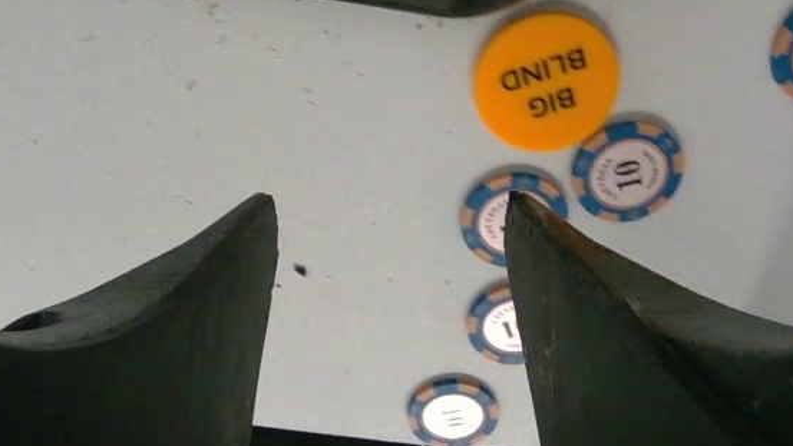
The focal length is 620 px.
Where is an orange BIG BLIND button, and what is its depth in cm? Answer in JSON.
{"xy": [545, 79], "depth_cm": 20.7}
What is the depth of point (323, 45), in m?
0.206
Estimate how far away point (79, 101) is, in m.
0.215
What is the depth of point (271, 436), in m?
0.279
